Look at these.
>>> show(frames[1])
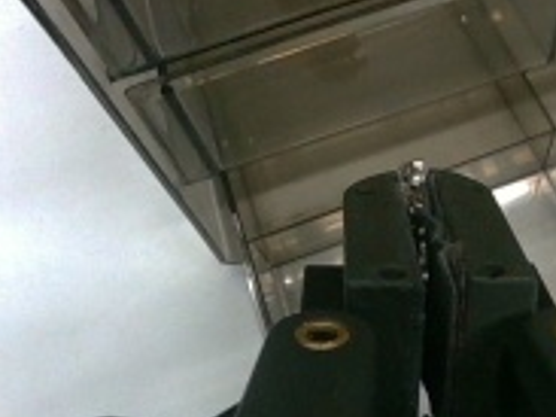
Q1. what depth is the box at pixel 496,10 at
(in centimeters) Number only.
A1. 11.4

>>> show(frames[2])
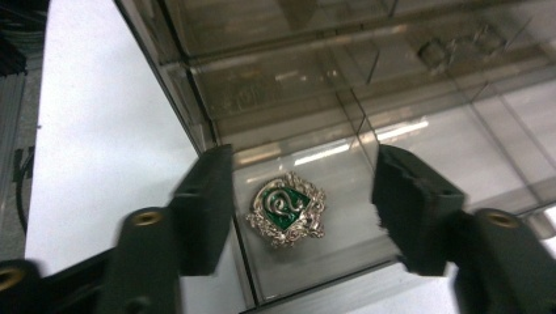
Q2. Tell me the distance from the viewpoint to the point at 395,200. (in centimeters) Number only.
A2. 8.7

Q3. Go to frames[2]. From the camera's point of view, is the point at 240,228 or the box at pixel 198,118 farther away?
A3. point at 240,228

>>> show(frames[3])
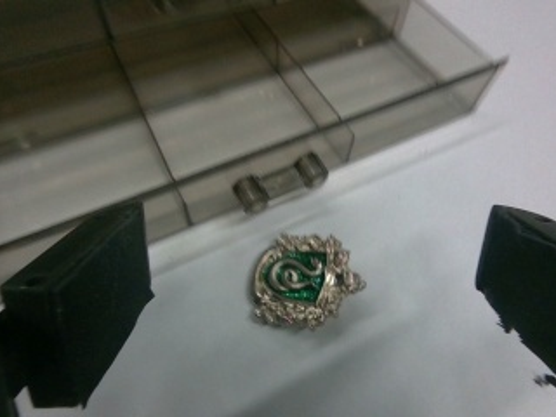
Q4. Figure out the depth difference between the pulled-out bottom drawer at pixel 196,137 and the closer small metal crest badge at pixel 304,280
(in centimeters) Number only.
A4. 4.6

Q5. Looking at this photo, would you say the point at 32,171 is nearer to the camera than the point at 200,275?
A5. No.

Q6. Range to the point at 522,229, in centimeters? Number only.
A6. 7.7

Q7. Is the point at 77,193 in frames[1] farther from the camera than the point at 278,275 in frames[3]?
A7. Yes.

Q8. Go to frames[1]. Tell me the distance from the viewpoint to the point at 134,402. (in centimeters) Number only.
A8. 16.3

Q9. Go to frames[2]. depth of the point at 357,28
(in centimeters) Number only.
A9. 9.9

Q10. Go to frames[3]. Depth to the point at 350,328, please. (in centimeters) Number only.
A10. 13.0

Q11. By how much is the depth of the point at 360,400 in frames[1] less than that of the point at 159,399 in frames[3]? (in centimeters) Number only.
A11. 5.4

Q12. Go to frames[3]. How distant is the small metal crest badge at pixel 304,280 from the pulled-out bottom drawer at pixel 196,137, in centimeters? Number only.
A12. 8.7

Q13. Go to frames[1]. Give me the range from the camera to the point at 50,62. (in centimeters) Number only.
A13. 22.1

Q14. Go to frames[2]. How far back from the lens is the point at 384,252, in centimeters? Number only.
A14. 13.3

